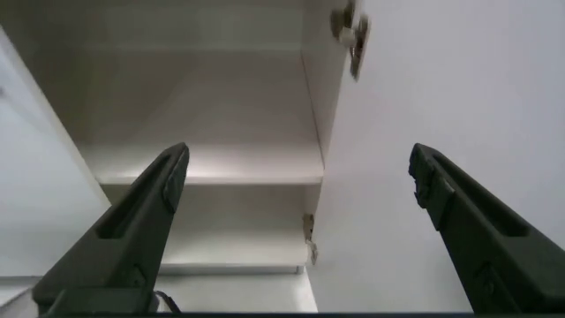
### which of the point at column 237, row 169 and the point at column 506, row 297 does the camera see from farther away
The point at column 237, row 169.

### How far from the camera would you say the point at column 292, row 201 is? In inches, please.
Approximately 28.4 inches.

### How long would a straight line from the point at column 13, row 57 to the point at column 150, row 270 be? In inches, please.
Approximately 13.9 inches.

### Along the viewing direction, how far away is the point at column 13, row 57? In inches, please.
The depth is 11.8 inches.

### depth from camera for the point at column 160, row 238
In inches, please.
Somewhere near 3.7 inches.

